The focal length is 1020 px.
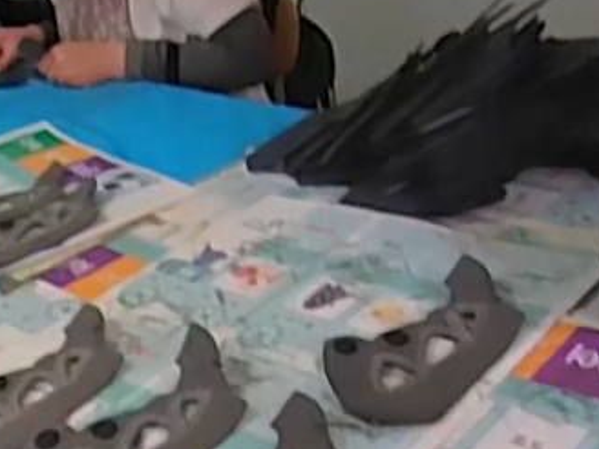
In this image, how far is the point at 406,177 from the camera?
111.6 centimetres

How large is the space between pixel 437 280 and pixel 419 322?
8.9 cm

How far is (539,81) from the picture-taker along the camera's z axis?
42.99 inches

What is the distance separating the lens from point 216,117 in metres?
1.50

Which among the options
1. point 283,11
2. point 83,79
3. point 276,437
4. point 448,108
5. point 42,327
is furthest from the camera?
point 283,11

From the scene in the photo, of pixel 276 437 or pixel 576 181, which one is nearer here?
pixel 276 437

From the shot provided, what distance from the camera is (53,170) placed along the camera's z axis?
1.30m

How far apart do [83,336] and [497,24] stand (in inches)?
24.89

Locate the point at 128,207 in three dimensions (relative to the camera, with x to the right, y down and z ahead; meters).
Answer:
(-0.197, -0.020, 1.169)

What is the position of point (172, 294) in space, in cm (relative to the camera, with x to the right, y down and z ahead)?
(-12.2, 6.8, 97.7)

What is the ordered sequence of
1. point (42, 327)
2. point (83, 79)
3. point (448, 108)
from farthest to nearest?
point (83, 79) > point (448, 108) > point (42, 327)

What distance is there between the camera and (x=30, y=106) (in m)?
1.69

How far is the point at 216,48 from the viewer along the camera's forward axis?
5.642ft

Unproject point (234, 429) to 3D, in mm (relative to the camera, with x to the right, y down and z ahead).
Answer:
(-49, 154, 764)

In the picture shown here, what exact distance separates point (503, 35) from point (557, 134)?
0.529 feet

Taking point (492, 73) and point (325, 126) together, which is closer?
point (492, 73)

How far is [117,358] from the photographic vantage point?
866 mm

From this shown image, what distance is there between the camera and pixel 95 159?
4.492 ft

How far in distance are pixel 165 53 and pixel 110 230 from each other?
664 mm

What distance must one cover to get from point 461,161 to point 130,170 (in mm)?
420

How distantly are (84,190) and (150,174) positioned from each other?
0.09 metres

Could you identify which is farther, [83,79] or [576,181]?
[83,79]

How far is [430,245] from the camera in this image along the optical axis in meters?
1.02
